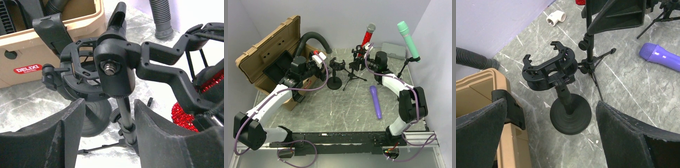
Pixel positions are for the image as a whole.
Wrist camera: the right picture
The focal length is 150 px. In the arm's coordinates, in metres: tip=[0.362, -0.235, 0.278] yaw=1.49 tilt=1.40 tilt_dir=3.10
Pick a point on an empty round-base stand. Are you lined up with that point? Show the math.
Empty round-base stand: pixel (563, 101)
Going straight down, the gripper lands at: (574, 142)
Gap right in the picture ≈ -0.008 m
Gap up in the picture ≈ 0.057 m
Picture right, in the arm's axes = (cos(yaw), sin(yaw)) = (cos(1.49), sin(1.49)) = (0.081, 0.997)
Picture up, in the arm's axes = (-sin(yaw), cos(yaw)) = (-0.997, 0.081)
Move = gap right × picture right + gap up × picture up = -0.008 × (0.081, 0.997) + 0.057 × (-0.997, 0.081) = (-0.057, -0.003) m
Goal = tip + move = (0.362, -0.235) + (-0.057, -0.003) = (0.305, -0.238) m
Length of the move = √((-0.057)² + (-0.003)²) = 0.057 m
Lined up (within 0.02 m)? 0.057 ≥ 0.02, so no
